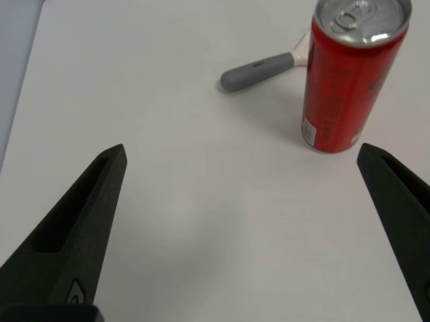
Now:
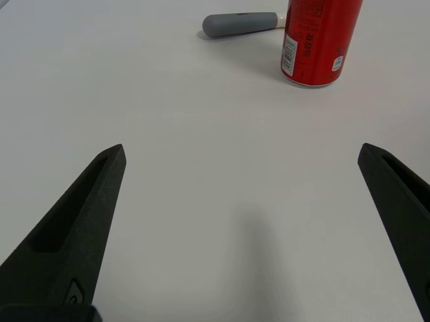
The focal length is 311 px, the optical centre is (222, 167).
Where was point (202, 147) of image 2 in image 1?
[238, 237]
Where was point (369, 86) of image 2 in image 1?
[386, 144]
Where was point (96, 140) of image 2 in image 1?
[150, 236]
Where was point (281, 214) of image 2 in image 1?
[308, 307]
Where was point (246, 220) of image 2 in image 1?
[280, 314]
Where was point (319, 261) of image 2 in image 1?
out of view
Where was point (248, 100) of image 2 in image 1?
[272, 175]
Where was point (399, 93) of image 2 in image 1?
[416, 152]
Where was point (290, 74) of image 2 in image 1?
[309, 142]
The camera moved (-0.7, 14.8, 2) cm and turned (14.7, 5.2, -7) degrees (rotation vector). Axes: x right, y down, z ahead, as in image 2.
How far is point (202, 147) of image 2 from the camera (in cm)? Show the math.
Match in image 1: (238, 237)
Lens distortion: small
Without the rotation = (238, 237) rotated by (-14.7, -5.2, 7) degrees = (195, 328)
Shift in y = 328 - 147 = 181 px
Pixels from centre = 328 - 167 = 161 px
Depth = (focal length * move down - pixels from centre * move ahead) / shift = (311 * 14.8 - 161 * 2) / 181 = (4602.8 - 322) / 181 = 4280.8 / 181 = 23.7 cm
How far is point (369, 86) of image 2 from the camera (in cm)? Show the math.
Match in image 1: (386, 144)
Lens distortion: small
Without the rotation = (386, 144) rotated by (-14.7, -5.2, 7) degrees = (351, 242)
Shift in y = 242 - 86 = 156 px
Pixels from centre = 242 - 167 = 75 px
Depth = (focal length * move down - pixels from centre * move ahead) / shift = (311 * 14.8 - 75 * 2) / 156 = (4602.8 - 150) / 156 = 4452.8 / 156 = 28.5 cm
